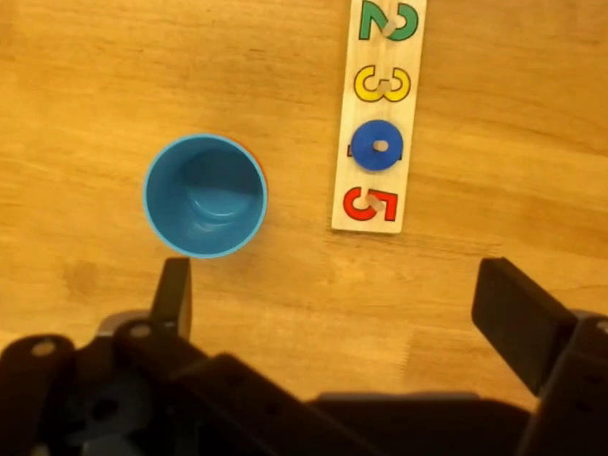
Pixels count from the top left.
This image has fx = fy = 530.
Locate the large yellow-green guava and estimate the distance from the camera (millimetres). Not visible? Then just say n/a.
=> n/a
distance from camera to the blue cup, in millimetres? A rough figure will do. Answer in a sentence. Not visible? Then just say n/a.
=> I'd estimate 420 millimetres.
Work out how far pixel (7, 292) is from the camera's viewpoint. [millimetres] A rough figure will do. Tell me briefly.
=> 432 millimetres from the camera.
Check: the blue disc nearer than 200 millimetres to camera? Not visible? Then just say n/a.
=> No
